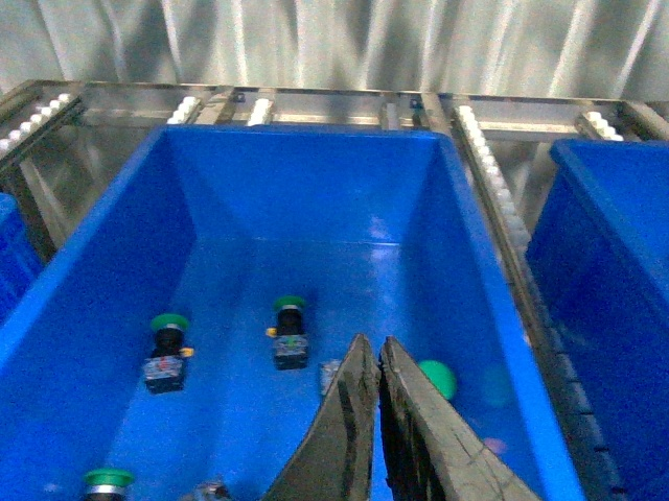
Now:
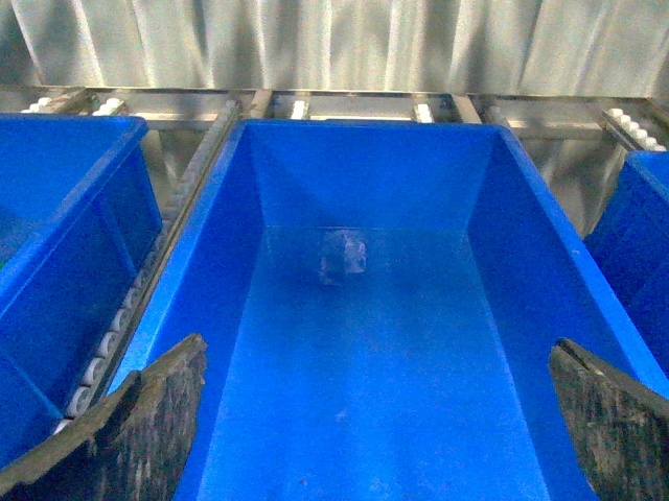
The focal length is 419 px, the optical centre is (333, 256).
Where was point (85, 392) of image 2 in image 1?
hidden
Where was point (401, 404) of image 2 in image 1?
hidden
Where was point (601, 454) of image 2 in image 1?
on the gripper
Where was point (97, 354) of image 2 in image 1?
hidden
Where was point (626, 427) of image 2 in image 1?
on the gripper
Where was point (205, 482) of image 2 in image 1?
out of view
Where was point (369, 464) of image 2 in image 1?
out of view
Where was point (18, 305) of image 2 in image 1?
out of view
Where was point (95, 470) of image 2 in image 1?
on the gripper
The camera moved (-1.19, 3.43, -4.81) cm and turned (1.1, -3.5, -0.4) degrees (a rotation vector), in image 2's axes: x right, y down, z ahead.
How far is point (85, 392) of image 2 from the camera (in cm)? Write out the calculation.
Same point in image 1: hidden, so can't triangulate
Estimated depth ≈ 39.8 cm
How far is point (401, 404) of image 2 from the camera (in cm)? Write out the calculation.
Same point in image 1: hidden, so can't triangulate
Estimated depth ≈ 43.2 cm
